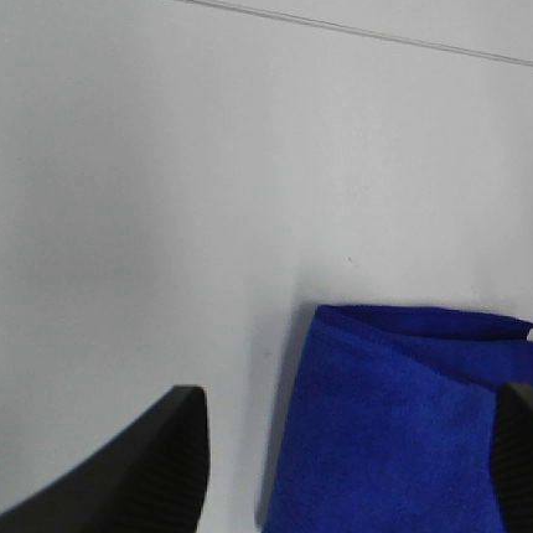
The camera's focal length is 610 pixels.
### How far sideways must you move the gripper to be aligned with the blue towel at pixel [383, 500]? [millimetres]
16 millimetres to the right

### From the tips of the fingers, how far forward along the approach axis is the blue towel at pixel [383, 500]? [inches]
about 4.0 inches

